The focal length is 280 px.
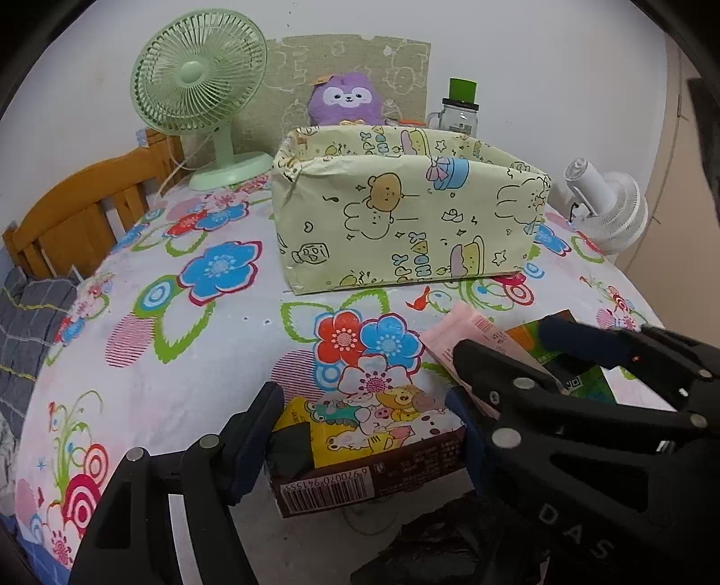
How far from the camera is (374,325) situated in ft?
0.603

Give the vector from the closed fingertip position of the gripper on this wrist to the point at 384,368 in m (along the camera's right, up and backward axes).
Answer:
(0.013, 0.003, -0.030)

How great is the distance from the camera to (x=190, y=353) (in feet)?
0.534

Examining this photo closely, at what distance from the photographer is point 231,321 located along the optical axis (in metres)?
0.183

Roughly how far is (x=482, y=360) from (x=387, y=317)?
9.4 cm

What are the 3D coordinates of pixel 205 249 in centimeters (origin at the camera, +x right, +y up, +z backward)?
(-16.5, 6.8, -25.1)

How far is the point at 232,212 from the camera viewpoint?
1.021ft

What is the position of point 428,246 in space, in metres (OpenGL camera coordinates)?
(0.045, 0.047, -0.182)

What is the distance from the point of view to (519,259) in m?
0.207

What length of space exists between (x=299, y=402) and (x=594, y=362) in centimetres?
15.7

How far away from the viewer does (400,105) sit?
0.487 m

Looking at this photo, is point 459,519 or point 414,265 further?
point 414,265

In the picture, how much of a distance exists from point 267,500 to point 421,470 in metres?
0.077

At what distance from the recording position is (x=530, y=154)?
58.3 cm

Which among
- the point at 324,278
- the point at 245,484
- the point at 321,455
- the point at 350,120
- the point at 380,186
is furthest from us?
the point at 350,120

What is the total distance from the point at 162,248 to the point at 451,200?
1.016ft

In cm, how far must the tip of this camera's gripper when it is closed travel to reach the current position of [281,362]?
5.8

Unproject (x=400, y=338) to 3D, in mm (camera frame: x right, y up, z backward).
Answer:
(24, -15, -177)

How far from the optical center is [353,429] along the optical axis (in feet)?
0.321

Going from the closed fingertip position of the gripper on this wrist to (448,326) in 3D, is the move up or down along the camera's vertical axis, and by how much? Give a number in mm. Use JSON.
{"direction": "up", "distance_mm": 27}

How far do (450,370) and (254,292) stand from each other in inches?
6.01

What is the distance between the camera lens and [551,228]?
0.313 meters

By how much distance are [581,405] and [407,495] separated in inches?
3.57

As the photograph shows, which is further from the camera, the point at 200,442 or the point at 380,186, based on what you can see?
the point at 380,186

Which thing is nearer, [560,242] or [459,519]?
[459,519]

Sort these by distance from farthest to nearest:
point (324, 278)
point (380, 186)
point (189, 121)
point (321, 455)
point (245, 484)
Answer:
1. point (189, 121)
2. point (324, 278)
3. point (380, 186)
4. point (321, 455)
5. point (245, 484)

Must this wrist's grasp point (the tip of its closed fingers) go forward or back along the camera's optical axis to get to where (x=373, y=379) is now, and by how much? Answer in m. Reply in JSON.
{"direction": "forward", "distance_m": 0.025}
